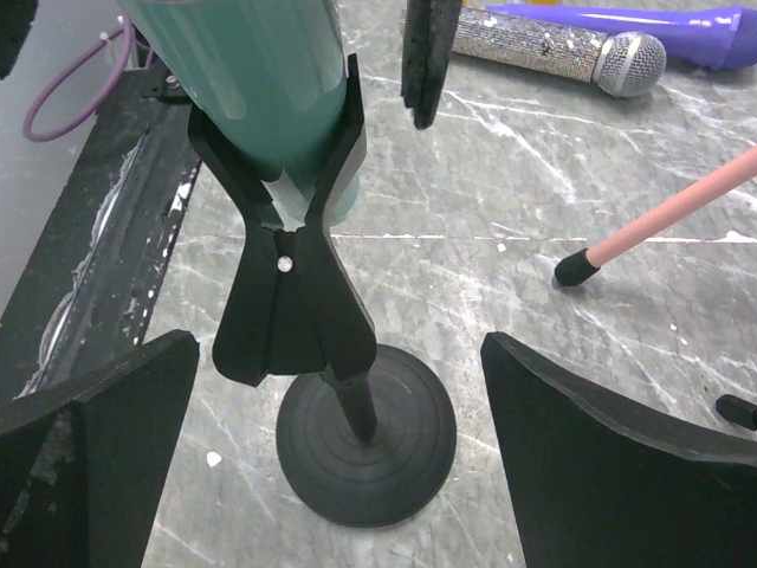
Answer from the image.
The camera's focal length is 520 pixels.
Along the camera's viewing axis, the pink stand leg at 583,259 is 33.4 cm out.
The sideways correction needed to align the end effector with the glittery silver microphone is 21.5 cm right.
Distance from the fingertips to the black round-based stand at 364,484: 17.5 cm.
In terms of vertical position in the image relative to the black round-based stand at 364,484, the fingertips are further up.
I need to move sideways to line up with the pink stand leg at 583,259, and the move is 15.4 cm right.
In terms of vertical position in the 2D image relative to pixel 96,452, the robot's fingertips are further up.
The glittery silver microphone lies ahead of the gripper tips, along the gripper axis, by 31.4 cm.
